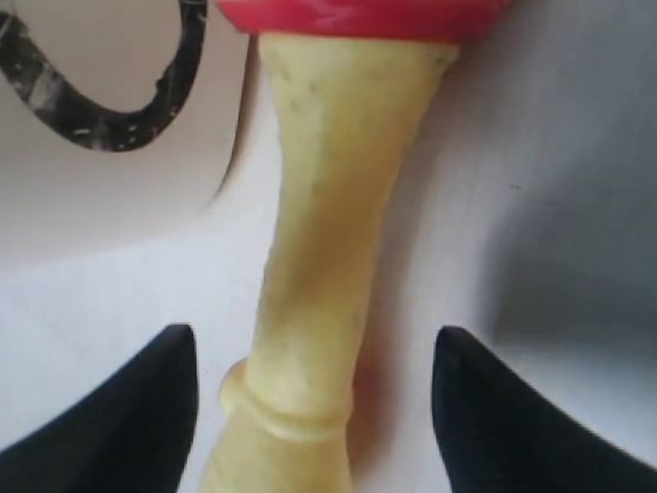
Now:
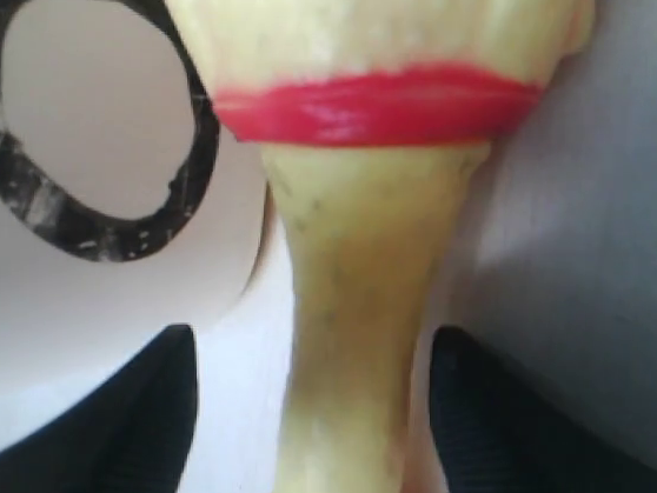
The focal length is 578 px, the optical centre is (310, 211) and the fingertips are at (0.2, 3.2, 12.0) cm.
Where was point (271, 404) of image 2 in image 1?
[240, 296]
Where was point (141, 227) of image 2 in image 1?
[131, 121]
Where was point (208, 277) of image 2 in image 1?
[187, 177]
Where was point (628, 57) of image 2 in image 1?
out of view
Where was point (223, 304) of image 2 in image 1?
[197, 205]
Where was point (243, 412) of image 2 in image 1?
[212, 305]
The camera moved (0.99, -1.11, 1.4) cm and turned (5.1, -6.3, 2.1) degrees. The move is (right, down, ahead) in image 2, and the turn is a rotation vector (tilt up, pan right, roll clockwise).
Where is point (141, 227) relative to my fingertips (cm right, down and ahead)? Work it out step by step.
In image 1: (131, 121)
Lens distortion: small
Corrected for the turn = (131, 121) rotated by (-5.1, 6.3, -2.1) degrees = (198, 180)
Disparity in x = 198 - 141 = 57 px
Pixels from centre = 198 - 310 = -112 px
Depth = (focal length · move right - pixels from centre · move ahead) / disparity = (578 · 0.99 - (-112) · 1.4) / 57 = (572.22 - (-156.8)) / 57 = 729.02 / 57 = 12.8 cm
Right of the camera = (x - centre x) · depth / focal length = (141 - 310) · 12.8 / 578 = -3.7 cm
Down from the camera = (y - centre y) · depth / focal length = (227 - 211) · 12.8 / 578 = 0.4 cm
Offset = (right, down, depth) - fingertips = (-3.7, 0.4, 12.8) - (0.2, 3.2, 12.0) = (-3.9, -2.8, 0.8) cm
Is that point where the fingertips would close? no
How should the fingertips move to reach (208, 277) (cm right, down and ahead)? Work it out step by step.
In image 1: (187, 177)
Lens distortion: small
Corrected for the turn = (187, 177) rotated by (-5.1, 6.3, -2.1) degrees = (252, 232)
Disparity in y = 232 - 277 = -45 px
Pixels from centre = 232 - 211 = 21 px
Depth = (focal length · move down - pixels from centre · move ahead) / disparity = (578 · (-1.11) - 21 · 1.4) / (-45) = (-641.58 - 29.4) / (-45) = -670.98 / (-45) = 14.9 cm
Right of the camera = (x - centre x) · depth / focal length = (208 - 310) · 14.9 / 578 = -2.6 cm
Down from the camera = (y - centre y) · depth / focal length = (277 - 211) · 14.9 / 578 = 1.7 cm
Offset = (right, down, depth) - fingertips = (-2.6, 1.7, 14.9) - (0.2, 3.2, 12.0) = (-2.8, -1.5, 2.9) cm
Is that point where the fingertips would close? no
